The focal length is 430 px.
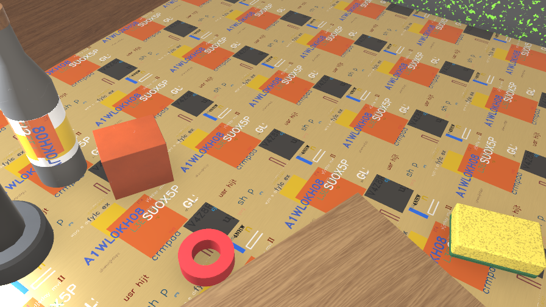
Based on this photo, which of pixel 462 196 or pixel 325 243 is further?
pixel 462 196

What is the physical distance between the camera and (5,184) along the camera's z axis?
551 millimetres

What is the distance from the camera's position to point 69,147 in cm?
52.4

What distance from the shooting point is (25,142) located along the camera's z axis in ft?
1.615

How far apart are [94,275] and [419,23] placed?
759mm

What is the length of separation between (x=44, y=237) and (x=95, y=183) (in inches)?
4.16

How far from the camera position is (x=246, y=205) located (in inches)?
21.21

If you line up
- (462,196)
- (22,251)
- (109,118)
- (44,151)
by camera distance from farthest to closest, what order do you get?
(109,118), (462,196), (44,151), (22,251)

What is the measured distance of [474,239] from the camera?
1.577ft

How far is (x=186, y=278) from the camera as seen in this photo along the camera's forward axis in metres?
0.461

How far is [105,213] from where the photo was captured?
52.4 cm

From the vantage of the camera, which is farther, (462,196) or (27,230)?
(462,196)

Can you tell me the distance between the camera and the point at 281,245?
0.498 meters

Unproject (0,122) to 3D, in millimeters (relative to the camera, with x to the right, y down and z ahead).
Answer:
(-405, -46, 631)

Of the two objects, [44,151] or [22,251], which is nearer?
[22,251]

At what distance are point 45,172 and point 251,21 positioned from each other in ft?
1.650

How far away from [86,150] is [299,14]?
0.513 metres

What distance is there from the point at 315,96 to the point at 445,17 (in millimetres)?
399

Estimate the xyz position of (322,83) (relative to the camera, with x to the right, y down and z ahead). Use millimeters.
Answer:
(84, -120, 723)

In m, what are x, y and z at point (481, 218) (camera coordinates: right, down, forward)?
(0.246, 0.077, 0.502)

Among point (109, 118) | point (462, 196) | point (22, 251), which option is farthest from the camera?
point (109, 118)

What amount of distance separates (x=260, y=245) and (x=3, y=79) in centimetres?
32.7

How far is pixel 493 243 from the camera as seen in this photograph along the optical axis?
0.477m
